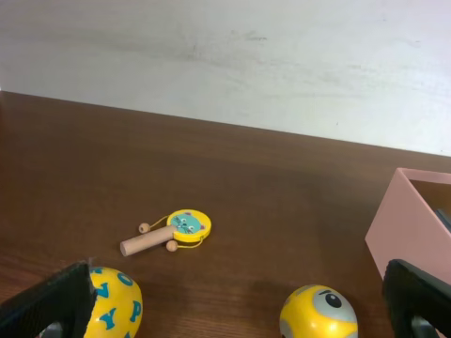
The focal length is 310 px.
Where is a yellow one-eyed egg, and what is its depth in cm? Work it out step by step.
Location: (318, 314)
Edge pixels: (281, 311), (354, 311)
Apparent span = 354 − 281 = 73 px
Physical span ≈ 5.4 cm
Depth = focal length × physical span / apparent span = 310 × 5.4 / 73 = 22.9 cm
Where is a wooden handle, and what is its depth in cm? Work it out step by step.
Location: (145, 240)
Edge pixels: (121, 249), (174, 231)
Apparent span = √((174 − 121)² + (249 − 231)²) = 56 px
Physical span ≈ 5.5 cm
Depth = focal length × physical span / apparent span = 310 × 5.5 / 56 = 30.4 cm
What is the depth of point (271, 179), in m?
0.463
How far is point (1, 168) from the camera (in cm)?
40.7
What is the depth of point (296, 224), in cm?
38.1
